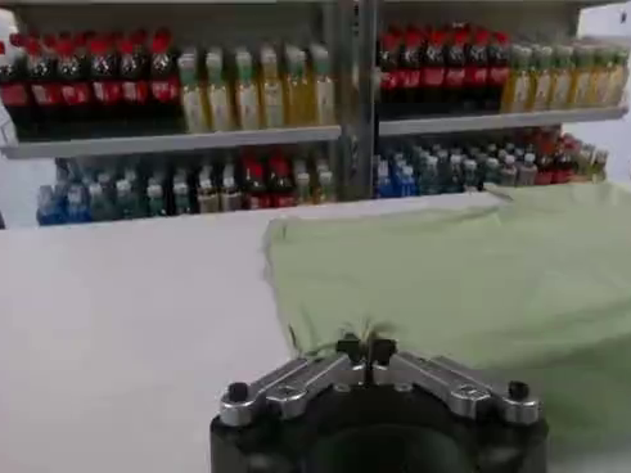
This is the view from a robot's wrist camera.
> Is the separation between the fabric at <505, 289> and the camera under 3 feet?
Yes.
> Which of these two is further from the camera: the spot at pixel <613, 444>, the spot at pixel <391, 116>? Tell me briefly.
The spot at pixel <391, 116> is more distant.
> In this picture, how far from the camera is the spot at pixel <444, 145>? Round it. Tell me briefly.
5 feet.
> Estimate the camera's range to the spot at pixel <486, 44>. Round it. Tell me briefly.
It's roughly 4 feet from the lens.
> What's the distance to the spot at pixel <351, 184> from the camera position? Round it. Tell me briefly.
The spot at pixel <351, 184> sits about 4 feet away.
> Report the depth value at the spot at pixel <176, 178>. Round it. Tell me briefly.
Approximately 4 feet.
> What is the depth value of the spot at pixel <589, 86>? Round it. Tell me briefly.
4 feet from the camera.
